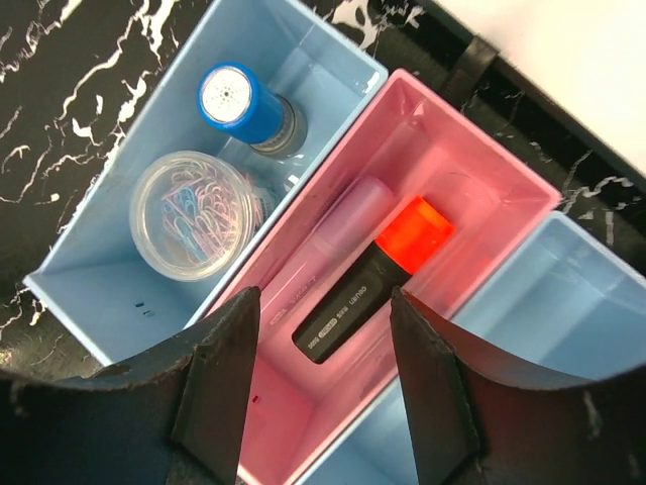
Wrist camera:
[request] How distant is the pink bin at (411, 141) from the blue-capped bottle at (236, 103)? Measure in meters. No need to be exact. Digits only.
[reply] 0.09
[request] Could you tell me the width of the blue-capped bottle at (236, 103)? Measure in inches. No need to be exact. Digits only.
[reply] 1
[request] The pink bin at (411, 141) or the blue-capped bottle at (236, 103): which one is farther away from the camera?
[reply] pink bin
